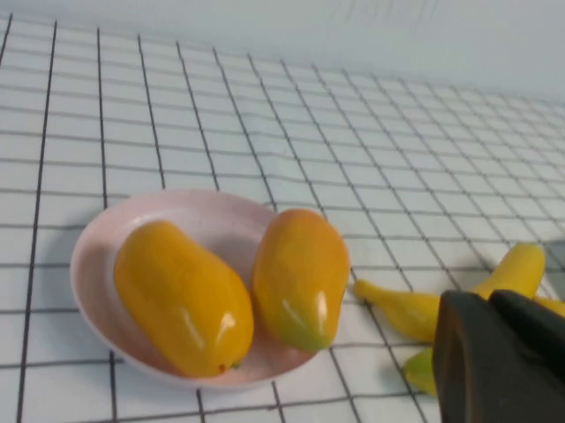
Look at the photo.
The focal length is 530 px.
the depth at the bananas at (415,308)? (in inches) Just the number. 15.0
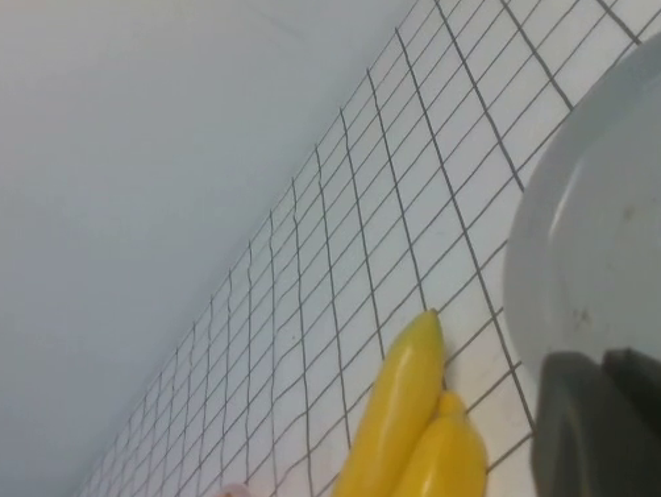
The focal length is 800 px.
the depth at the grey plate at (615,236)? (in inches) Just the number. 15.2
